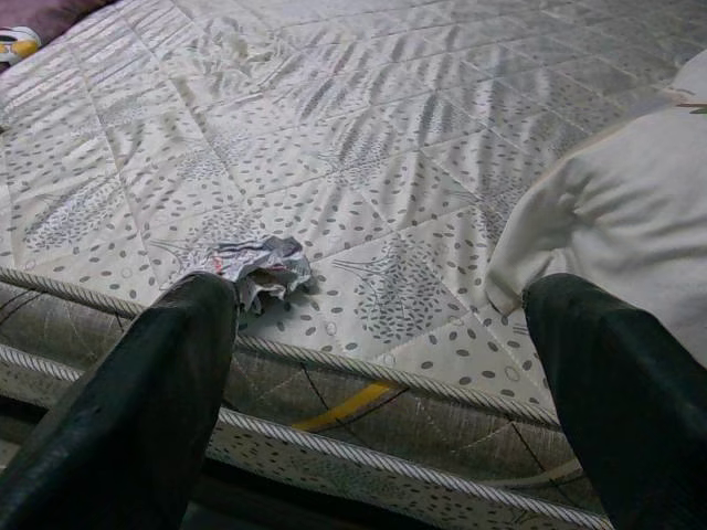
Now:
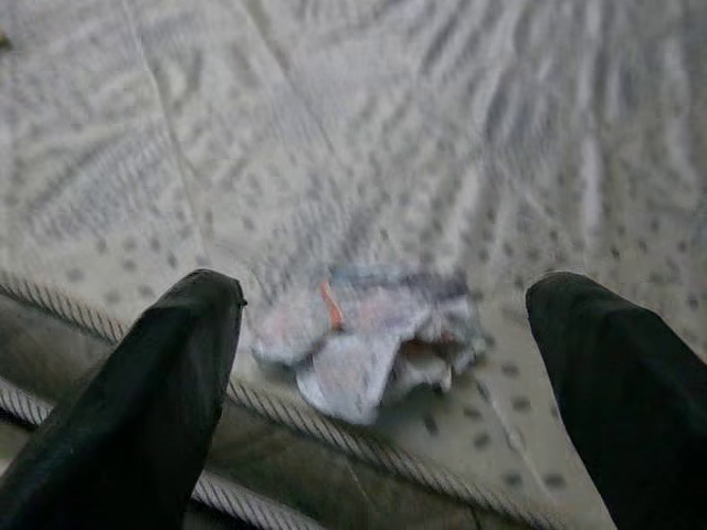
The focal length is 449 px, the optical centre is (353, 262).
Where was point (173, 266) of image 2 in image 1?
[124, 257]
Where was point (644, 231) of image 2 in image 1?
[438, 207]
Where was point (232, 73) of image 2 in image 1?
[164, 134]
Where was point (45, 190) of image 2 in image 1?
[36, 221]
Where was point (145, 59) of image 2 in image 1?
[101, 130]
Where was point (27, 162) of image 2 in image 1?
[22, 205]
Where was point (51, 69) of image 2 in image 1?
[33, 143]
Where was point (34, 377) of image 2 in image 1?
[35, 337]
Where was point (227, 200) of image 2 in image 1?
[159, 215]
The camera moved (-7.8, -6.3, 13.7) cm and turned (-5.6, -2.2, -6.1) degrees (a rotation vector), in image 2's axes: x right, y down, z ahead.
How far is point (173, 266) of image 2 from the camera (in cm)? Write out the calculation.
Same point in image 1: (124, 257)
Lens distortion: small
With the camera's turn undone = (124, 257) rotated by (5.6, 2.2, 6.1) degrees = (148, 190)
Disparity in y = 190 - 266 = -76 px
Pixels from centre = 190 - 262 = -72 px
Depth = (focal length * move down - pixels from centre * move ahead) / disparity = (449 * (-6.3) - (-72) * 13.7) / (-76) = (-2828.7 - (-986.4)) / (-76) = -1842.3 / (-76) = 24.2 cm
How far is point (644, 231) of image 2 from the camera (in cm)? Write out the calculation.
Same point in image 1: (438, 207)
Lens distortion: small
With the camera's turn undone = (438, 207) rotated by (5.6, 2.2, 6.1) degrees = (465, 172)
Disparity in x = 465 - 644 = -179 px
Pixels from centre = 465 - 353 = 112 px
Depth = (focal length * move right - pixels from centre * move ahead) / disparity = (449 * (-7.8) - 112 * 13.7) / (-179) = (-3502.2 - 1534.4) / (-179) = -5036.6 / (-179) = 28.1 cm
